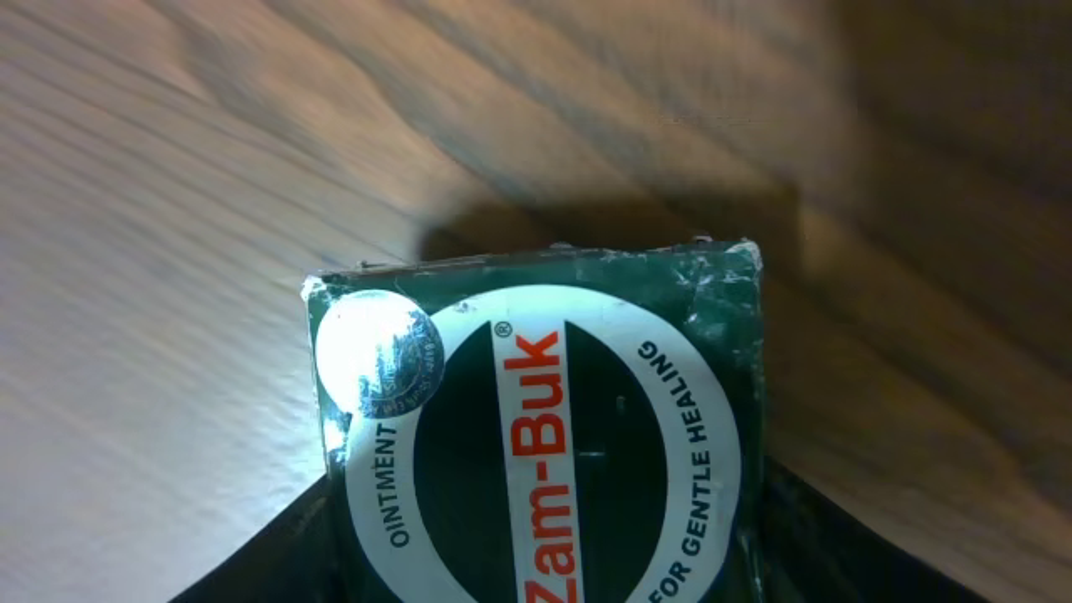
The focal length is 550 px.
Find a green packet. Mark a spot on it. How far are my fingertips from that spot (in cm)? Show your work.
Where the fingertips would meet: pixel (529, 499), depth ≈ 9.5 cm
Green packet: pixel (541, 377), depth ≈ 6.9 cm
Forward = object depth − fingertip depth = 6.9 − 9.5 = -2.6 cm
Right of the fingertips ≈ 0.2 cm
Down from the fingertips ≈ -2.5 cm
Distance = √(forward² + right² + down²) = √((-2.6)² + 0.2² + (-2.5)²) = 3.6 cm
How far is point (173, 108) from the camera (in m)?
0.105
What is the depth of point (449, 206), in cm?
10.0
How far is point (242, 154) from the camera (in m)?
0.104
